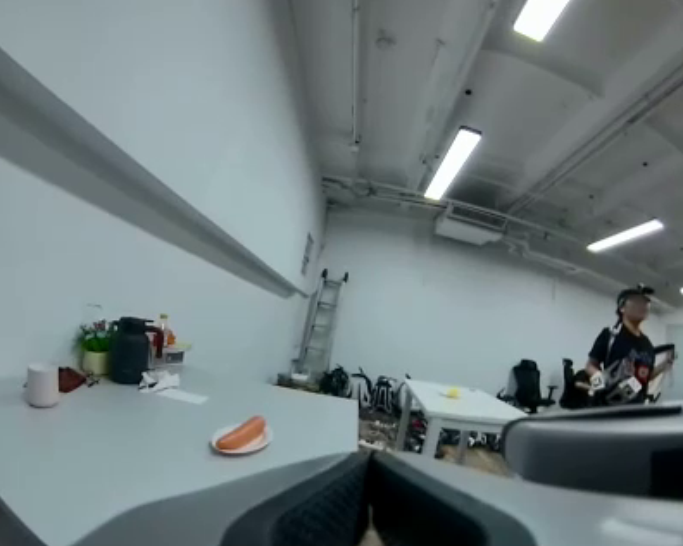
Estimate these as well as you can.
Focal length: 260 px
Q1. Between the surface at column 259, row 223 and the surface at column 371, row 257, which is nearer the lens?
Options: the surface at column 371, row 257 | the surface at column 259, row 223
A1. the surface at column 259, row 223

Q2. The surface at column 375, row 309 to the surface at column 375, row 397, how far?
Options: 2.64 m | 1.37 m | 0.37 m | 0.71 m
A2. 1.37 m

Q3. Depth estimate for the surface at column 390, row 360, please.
Options: 7.87 m | 3.73 m
A3. 3.73 m

Q4. Is the surface at column 375, row 309 more in the foreground than the surface at column 463, row 169?
Options: No | Yes
A4. No

